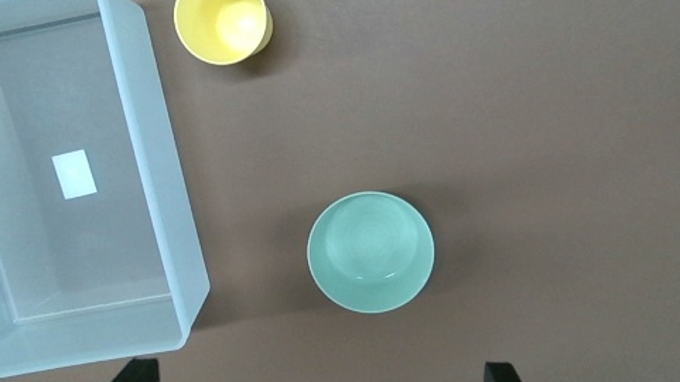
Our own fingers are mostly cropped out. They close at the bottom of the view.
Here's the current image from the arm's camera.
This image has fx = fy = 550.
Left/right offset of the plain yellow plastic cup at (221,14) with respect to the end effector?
From here, 12.2 centimeters left.
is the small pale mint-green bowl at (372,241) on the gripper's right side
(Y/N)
Y
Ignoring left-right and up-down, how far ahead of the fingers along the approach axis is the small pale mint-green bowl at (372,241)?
39.8 centimeters more.
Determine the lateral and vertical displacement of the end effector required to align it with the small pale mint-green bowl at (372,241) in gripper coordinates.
You'd move 2.3 centimeters right and 5.3 centimeters down.
